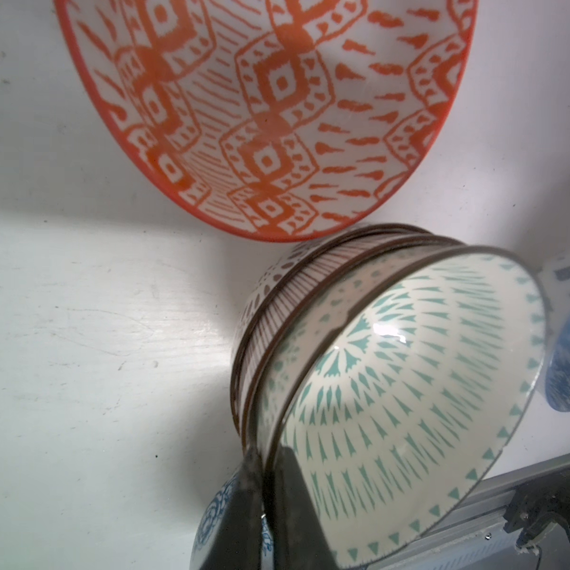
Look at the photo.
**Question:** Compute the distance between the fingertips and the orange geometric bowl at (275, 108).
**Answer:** approx. 12.4cm

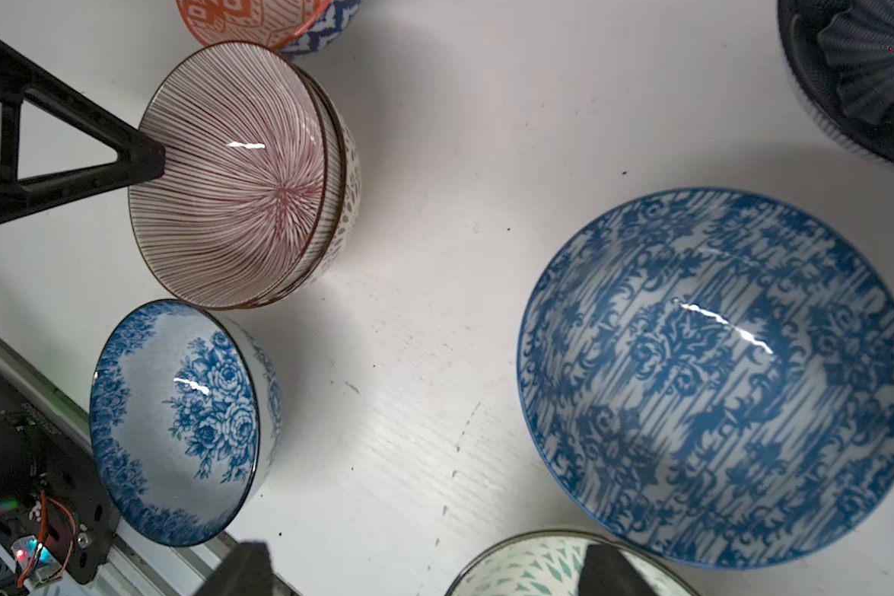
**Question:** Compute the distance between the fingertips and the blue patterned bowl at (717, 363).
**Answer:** approx. 16.8cm

